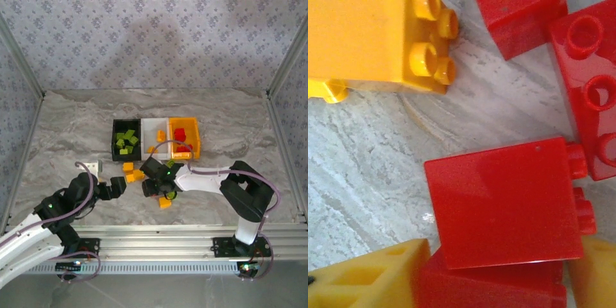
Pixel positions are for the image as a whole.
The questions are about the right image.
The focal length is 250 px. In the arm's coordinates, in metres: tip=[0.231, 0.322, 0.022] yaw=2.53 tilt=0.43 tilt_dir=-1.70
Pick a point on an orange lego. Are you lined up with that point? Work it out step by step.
Orange lego: pixel (361, 42)
Where the gripper would land: (499, 249)
Offset right in the picture ≈ -0.032 m
Offset up in the picture ≈ 0.069 m
Picture right, in the arm's axes = (cos(yaw), sin(yaw)) = (cos(2.53), sin(2.53)) = (-0.819, 0.574)
Picture up, in the arm's axes = (-sin(yaw), cos(yaw)) = (-0.574, -0.819)
Move = offset right × picture right + offset up × picture up = -0.032 × (-0.819, 0.574) + 0.069 × (-0.574, -0.819) = (-0.013, -0.075) m
Goal = tip + move = (0.231, 0.322) + (-0.013, -0.075) = (0.218, 0.247) m
Distance to move = √((-0.013)² + (-0.075)²) = 0.076 m
Lined up (within 0.02 m)? 0.076 ≥ 0.02, so no
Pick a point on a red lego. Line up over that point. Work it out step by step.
Red lego: pixel (505, 202)
Where the gripper would land: (499, 249)
Offset right in the picture ≈ 0.007 m
Offset up in the picture ≈ 0.025 m
Picture right, in the arm's axes = (cos(yaw), sin(yaw)) = (cos(2.53), sin(2.53)) = (-0.819, 0.574)
Picture up, in the arm's axes = (-sin(yaw), cos(yaw)) = (-0.574, -0.819)
Move = offset right × picture right + offset up × picture up = 0.007 × (-0.819, 0.574) + 0.025 × (-0.574, -0.819) = (-0.020, -0.016) m
Goal = tip + move = (0.231, 0.322) + (-0.020, -0.016) = (0.211, 0.306) m
Distance to move = √((-0.020)² + (-0.016)²) = 0.026 m
Lined up already (within 0.02 m)? 0.026 ≥ 0.02, so no
